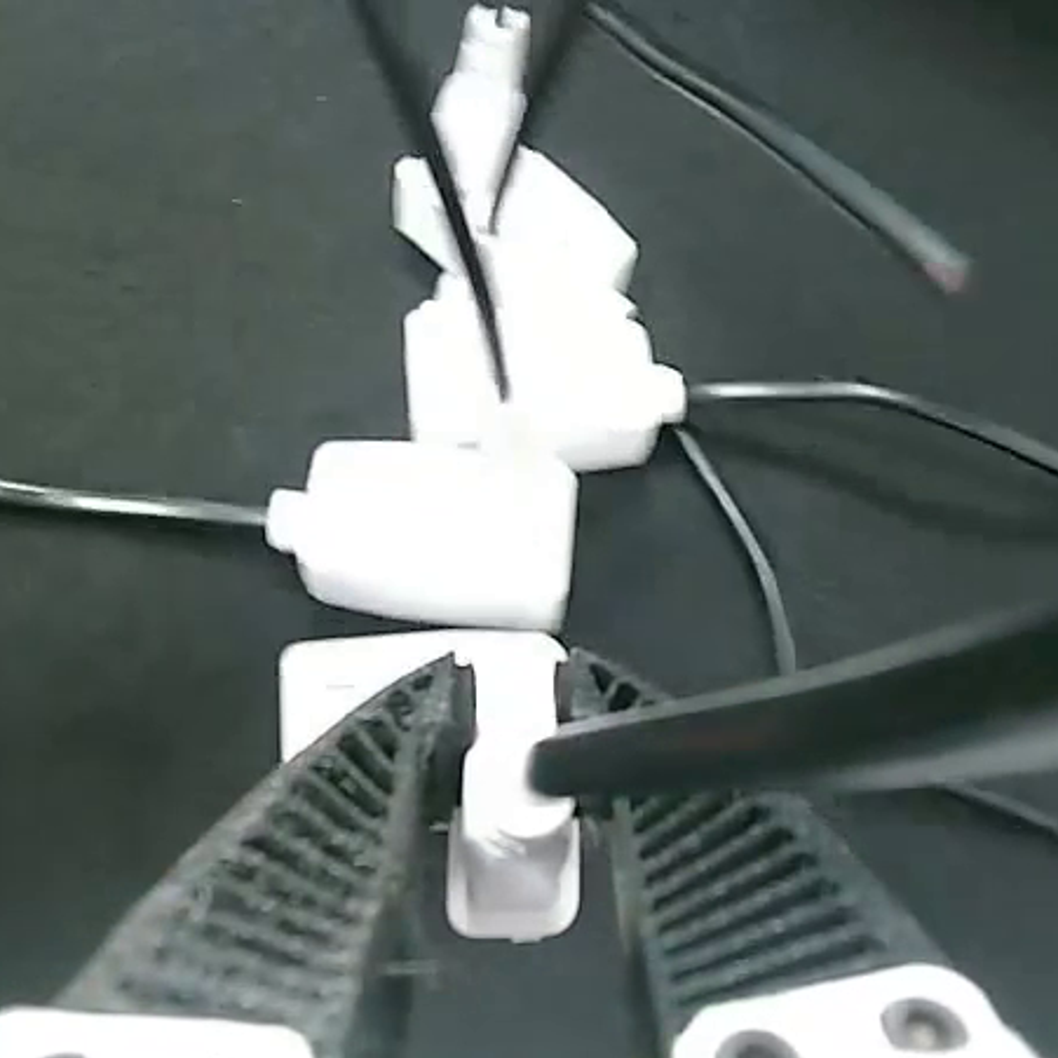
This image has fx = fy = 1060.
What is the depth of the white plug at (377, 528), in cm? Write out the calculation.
Real span ≈ 5.9 cm
Edges: (269, 522), (573, 541)
Span in pixels = √((573 − 269)² + (541 − 522)²) = 305 px
Depth = focal length × real span / span in pixels = 1060 × 5.9 / 305 = 20.5 cm
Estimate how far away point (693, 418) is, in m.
0.24
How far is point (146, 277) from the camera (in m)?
0.23
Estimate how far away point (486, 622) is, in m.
0.20
